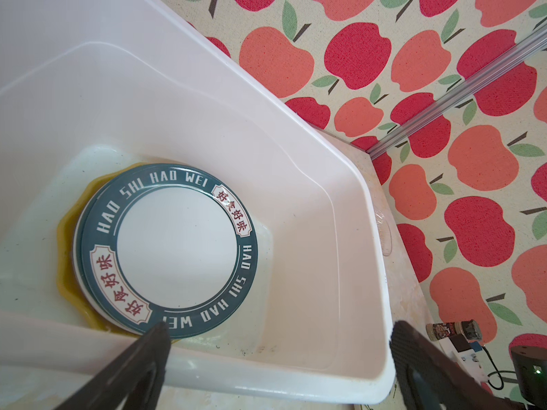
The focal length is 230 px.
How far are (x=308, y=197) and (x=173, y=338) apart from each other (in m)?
0.218

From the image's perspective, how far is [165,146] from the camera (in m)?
0.288

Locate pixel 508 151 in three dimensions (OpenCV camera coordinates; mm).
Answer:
(629, -135, 587)

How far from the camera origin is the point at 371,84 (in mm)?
624

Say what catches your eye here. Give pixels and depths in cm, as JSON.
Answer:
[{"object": "yellow plate", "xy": [68, 284], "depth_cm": 20.6}, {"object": "green-rimmed lettered plate", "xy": [174, 248], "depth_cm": 25.9}]

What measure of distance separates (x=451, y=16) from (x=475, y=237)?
528 mm

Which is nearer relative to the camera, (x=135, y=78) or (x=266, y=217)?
(x=135, y=78)

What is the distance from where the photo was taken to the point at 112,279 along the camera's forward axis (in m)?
0.208

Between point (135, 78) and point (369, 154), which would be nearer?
point (135, 78)

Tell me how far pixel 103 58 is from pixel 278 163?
19.1 centimetres

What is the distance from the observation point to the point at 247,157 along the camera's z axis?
0.291 metres

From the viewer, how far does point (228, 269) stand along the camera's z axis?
0.280 meters

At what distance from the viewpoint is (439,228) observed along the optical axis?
697 millimetres

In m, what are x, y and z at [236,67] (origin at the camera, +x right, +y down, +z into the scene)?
(-0.035, -0.123, 0.218)

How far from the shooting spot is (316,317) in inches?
10.33

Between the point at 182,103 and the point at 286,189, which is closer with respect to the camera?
the point at 182,103

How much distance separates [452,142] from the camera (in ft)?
2.272

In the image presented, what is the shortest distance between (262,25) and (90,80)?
360 millimetres
